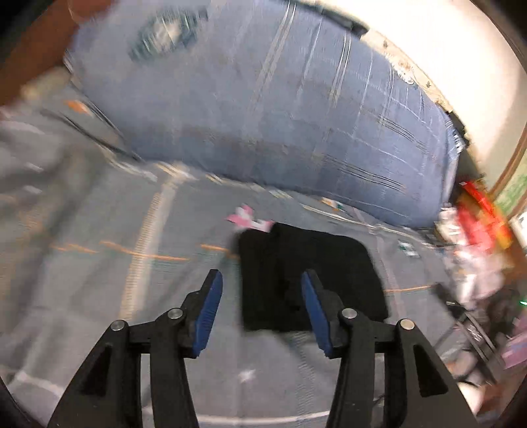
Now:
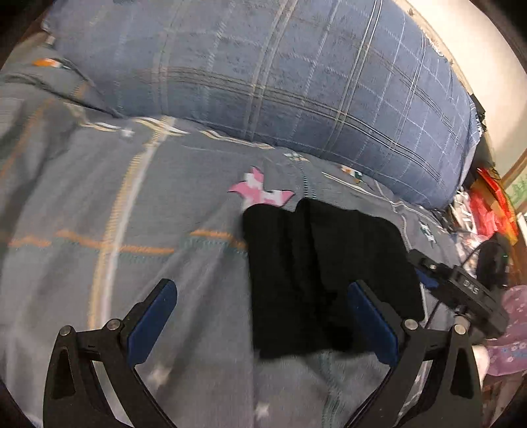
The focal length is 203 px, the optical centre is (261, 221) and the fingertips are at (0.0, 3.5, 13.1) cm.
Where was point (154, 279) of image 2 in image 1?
[174, 276]
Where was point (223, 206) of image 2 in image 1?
[222, 231]
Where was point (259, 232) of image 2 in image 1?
[248, 248]
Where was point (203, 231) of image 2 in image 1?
[208, 247]
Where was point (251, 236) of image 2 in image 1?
[242, 251]
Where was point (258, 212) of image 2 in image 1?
[247, 234]
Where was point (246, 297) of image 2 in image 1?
[238, 291]
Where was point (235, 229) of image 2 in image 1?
[231, 246]
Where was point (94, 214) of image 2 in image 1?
[129, 233]
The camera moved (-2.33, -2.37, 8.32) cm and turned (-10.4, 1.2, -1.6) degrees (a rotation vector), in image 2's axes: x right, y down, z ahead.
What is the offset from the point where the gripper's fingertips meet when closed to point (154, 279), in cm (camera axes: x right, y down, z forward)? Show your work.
Same point in image 1: (174, 276)
Lens distortion: noticeable, but triangulation still works here
Corrected for the turn = (174, 276) rotated by (10.4, -1.2, 1.6) degrees = (171, 236)
Parallax in y = 236 − 279 = -43 px
Pixels from centre = 236 − 221 = 15 px
Depth = (focal length × move down − pixels from centre × move ahead) ÷ parallax = (203 × (-2.37) − 15 × 8.32) ÷ (-43) = (-481.11 − 124.8) ÷ (-43) = -605.91 ÷ (-43) = 14.1 cm
Right of the camera ≈ -8.5 cm
Down from the camera ≈ 4.6 cm
From the fingertips = (right, down, depth) − fingertips = (-8.5, 4.6, 14.1) − (0.0, 3.5, 13.1) = (-8.5, 1.1, 1.0) cm
Between the fingers? no
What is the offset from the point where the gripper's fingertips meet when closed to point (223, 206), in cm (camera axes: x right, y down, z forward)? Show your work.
Same point in image 1: (222, 231)
Lens distortion: small
Corrected for the turn = (222, 231) rotated by (10.4, -1.2, 1.6) degrees = (217, 193)
Parallax in y = 193 − 206 = -13 px
Pixels from centre = 193 − 221 = -28 px
Depth = (focal length × move down − pixels from centre × move ahead) ÷ parallax = (203 × (-2.37) − (-28) × 8.32) ÷ (-13) = (-481.11 − (-232.96)) ÷ (-13) = -248.15 ÷ (-13) = 19.1 cm
Right of the camera = (x − centre x) × depth ÷ focal length = (223 − 261) × 19.1 ÷ 203 = -3.6 cm
Down from the camera = (y − centre y) × depth ÷ focal length = (206 − 221) × 19.1 ÷ 203 = -1.4 cm
From the fingertips = (right, down, depth) − fingertips = (-3.6, -1.4, 19.1) − (0.0, 3.5, 13.1) = (-3.6, -4.9, 6.0) cm
Between the fingers? no
